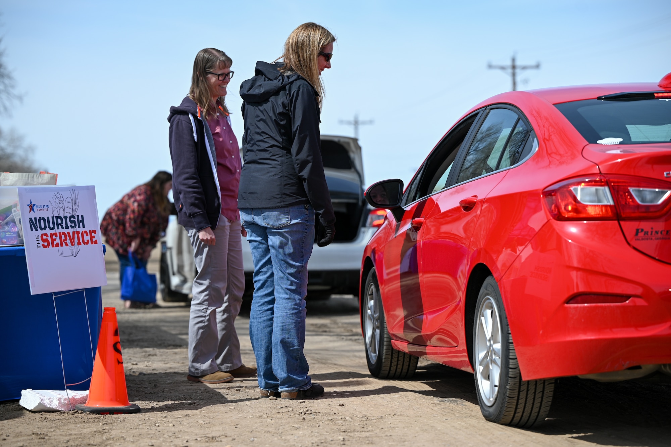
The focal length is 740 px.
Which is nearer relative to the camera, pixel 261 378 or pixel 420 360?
pixel 261 378

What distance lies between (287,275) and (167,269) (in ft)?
24.1

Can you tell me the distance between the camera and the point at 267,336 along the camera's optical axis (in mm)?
4312

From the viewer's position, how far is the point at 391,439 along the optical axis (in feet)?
10.8

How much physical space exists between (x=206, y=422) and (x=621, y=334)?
2048mm

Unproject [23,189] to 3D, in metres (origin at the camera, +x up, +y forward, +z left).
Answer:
(0.18, 3.90, 1.64)

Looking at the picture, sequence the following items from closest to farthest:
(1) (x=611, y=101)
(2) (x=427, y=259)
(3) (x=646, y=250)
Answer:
(3) (x=646, y=250) < (1) (x=611, y=101) < (2) (x=427, y=259)

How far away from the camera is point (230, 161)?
5133mm

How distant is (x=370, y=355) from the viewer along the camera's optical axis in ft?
16.9

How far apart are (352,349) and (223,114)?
2548 mm

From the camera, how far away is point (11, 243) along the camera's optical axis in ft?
13.3

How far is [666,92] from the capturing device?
3383 mm

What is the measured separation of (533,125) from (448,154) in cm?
112

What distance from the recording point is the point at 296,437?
335 cm

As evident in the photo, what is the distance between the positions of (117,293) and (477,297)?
35.1 feet

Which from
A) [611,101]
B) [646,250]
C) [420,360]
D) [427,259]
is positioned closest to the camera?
[646,250]

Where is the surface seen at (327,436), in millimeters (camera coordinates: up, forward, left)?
(-962, 3352, 37)

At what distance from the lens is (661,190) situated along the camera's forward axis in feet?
9.03

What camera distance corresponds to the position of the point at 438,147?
14.9ft

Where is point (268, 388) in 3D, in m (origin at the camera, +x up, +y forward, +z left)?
(-0.97, 4.36, 0.39)

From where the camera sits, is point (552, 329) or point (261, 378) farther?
point (261, 378)

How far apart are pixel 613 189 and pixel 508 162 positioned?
742 millimetres

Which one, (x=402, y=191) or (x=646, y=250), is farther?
(x=402, y=191)
